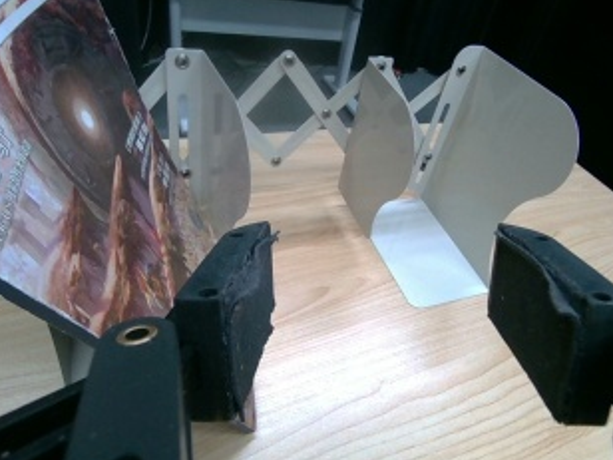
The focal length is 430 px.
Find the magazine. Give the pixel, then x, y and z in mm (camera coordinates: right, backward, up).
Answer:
[38, 162], at (-103, -175, 26)

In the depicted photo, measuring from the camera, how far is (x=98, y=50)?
247mm

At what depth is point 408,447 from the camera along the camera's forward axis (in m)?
0.274

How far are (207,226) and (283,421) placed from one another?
0.547 feet

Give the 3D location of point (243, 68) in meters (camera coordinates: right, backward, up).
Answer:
(-0.294, -2.088, 0.768)

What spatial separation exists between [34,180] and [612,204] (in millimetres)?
622

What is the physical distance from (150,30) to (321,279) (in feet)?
5.957

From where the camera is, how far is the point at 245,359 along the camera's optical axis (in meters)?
0.081

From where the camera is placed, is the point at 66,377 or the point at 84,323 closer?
the point at 84,323

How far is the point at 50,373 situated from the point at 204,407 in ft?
0.831

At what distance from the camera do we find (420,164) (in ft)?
1.437

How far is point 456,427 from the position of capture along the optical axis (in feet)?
0.944

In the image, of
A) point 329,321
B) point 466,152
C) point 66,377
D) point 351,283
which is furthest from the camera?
point 466,152

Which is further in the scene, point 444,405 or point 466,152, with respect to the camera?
point 466,152

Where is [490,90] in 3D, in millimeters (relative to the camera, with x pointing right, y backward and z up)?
(158, -358, 119)

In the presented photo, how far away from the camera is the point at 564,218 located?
0.494 m

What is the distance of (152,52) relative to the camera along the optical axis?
186.0 cm

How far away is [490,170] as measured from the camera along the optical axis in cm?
36.8
